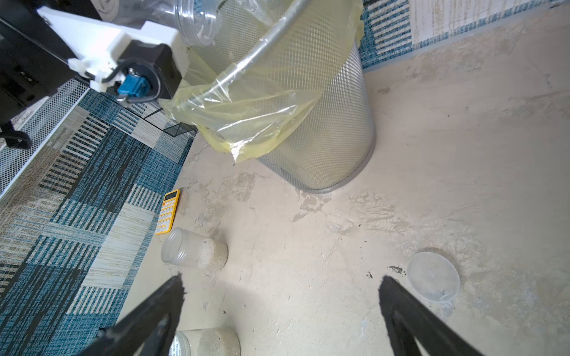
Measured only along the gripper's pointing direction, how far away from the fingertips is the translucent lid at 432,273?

118 millimeters

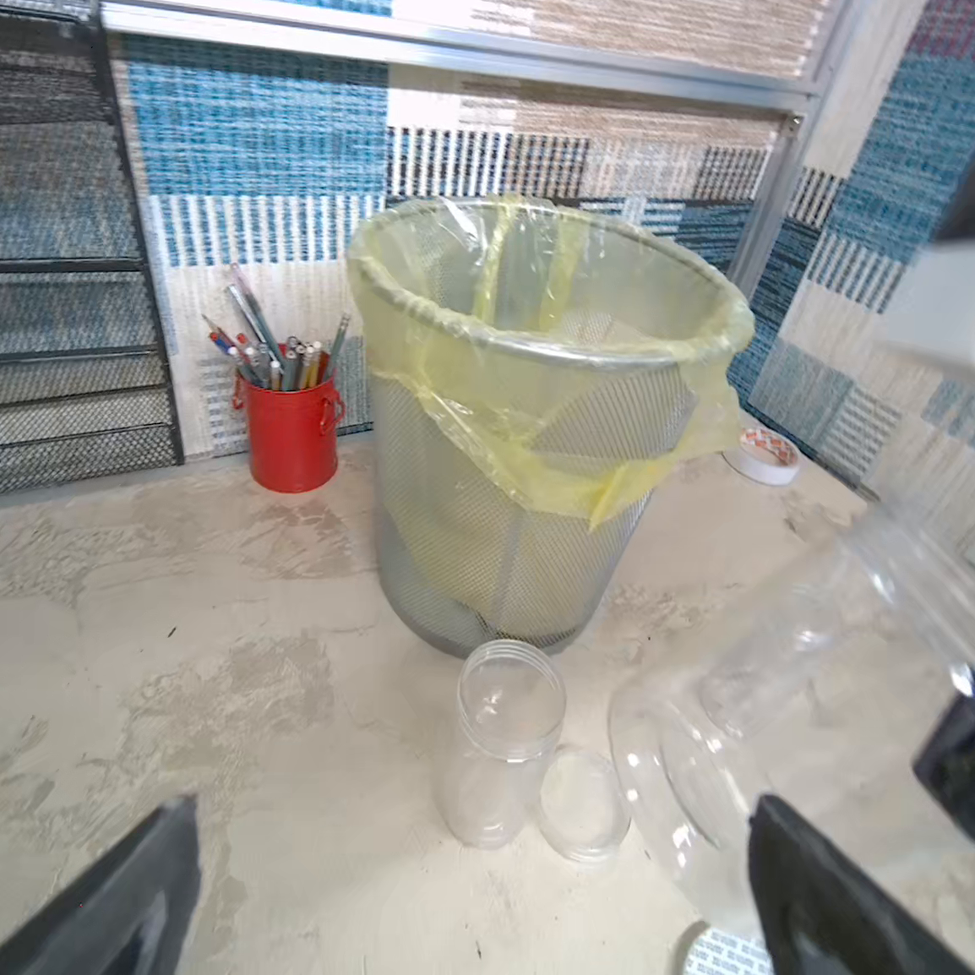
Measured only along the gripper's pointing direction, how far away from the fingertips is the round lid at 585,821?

174 millimeters

